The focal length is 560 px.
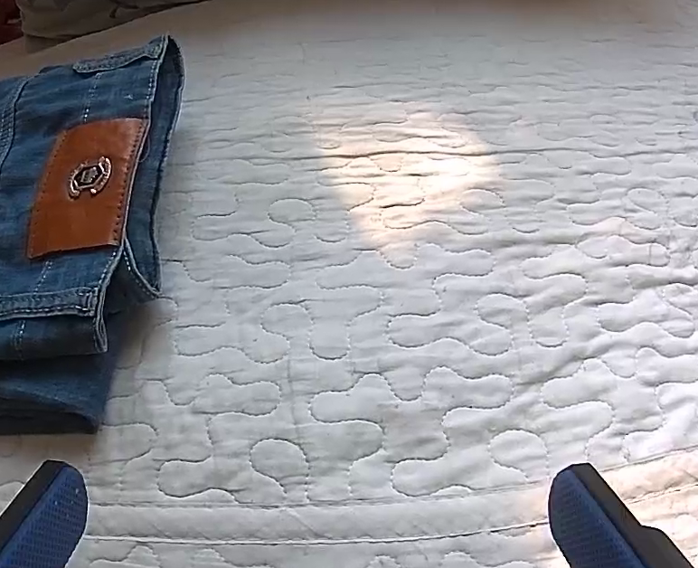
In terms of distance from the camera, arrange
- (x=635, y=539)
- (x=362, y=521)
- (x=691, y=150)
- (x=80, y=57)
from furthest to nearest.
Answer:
(x=80, y=57) → (x=691, y=150) → (x=362, y=521) → (x=635, y=539)

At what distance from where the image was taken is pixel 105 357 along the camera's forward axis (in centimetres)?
22.4

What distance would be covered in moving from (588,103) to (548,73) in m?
0.039

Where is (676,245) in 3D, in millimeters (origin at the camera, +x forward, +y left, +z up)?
(256, -173, 21)

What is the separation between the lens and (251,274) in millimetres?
265

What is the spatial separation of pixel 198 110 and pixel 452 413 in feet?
0.816

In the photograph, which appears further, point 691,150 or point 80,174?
point 691,150

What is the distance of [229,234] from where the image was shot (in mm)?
280

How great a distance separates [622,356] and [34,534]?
0.757 ft

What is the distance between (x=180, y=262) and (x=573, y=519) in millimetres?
225

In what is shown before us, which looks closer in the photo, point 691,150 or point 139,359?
point 139,359

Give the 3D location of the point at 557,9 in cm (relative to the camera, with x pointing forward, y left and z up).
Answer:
(40.8, -18.0, 23.3)

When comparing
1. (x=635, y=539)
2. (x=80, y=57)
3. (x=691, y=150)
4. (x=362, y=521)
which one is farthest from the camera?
(x=80, y=57)

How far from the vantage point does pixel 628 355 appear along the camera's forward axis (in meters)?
0.225

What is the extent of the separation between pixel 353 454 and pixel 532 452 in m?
0.073

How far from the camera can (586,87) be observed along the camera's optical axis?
13.16 inches

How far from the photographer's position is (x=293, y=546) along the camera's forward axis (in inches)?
7.71

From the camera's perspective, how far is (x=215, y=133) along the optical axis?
32.4cm

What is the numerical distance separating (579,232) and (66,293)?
242 mm

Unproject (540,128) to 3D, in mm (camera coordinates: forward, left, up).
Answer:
(310, -115, 93)

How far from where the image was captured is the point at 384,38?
1.254 ft

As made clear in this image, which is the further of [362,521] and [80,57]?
[80,57]

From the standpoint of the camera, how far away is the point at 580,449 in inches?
8.09
